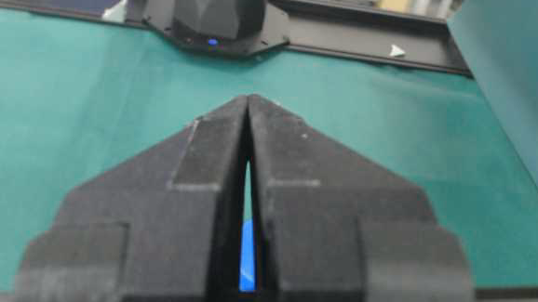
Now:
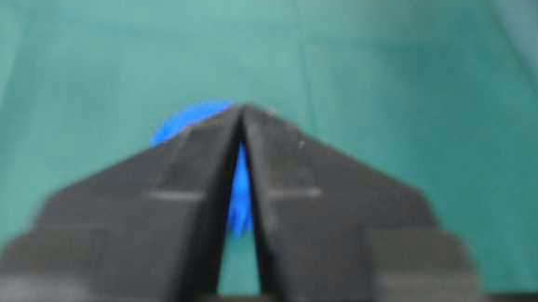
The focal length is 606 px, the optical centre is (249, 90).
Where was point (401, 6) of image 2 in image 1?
[433, 147]
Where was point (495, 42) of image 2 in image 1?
[520, 182]
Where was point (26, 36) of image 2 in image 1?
[109, 153]
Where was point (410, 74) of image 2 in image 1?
[442, 205]
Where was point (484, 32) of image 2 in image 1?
[509, 173]
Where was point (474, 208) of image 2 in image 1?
out of view
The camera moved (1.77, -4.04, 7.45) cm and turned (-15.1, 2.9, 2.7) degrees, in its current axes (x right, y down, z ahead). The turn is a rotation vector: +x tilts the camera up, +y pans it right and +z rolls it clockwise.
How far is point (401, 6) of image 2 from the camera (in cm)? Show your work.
Same point in image 1: (433, 147)
Lens distortion: small
With the camera's turn undone = (433, 147) rotated by (15.1, -2.9, -2.7) degrees = (400, -22)
Parallax in y = -22 - 6 = -28 px
Pixels from centre = -22 - 90 = -112 px
Depth = (focal length * move down - pixels from centre * move ahead) / parallax = (606 * (-4.04) - (-112) * 7.45) / (-28) = (-2448.24 - (-834.4)) / (-28) = -1613.84 / (-28) = 57.6 cm
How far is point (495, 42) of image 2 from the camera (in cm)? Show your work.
Same point in image 1: (520, 182)
Lens distortion: small
With the camera's turn undone = (520, 182) rotated by (15.1, -2.9, -2.7) degrees = (483, 9)
Parallax in y = 9 - 42 = -33 px
Pixels from centre = 9 - 90 = -81 px
Depth = (focal length * move down - pixels from centre * move ahead) / parallax = (606 * (-4.04) - (-81) * 7.45) / (-33) = (-2448.24 - (-603.45)) / (-33) = -1844.79 / (-33) = 55.9 cm
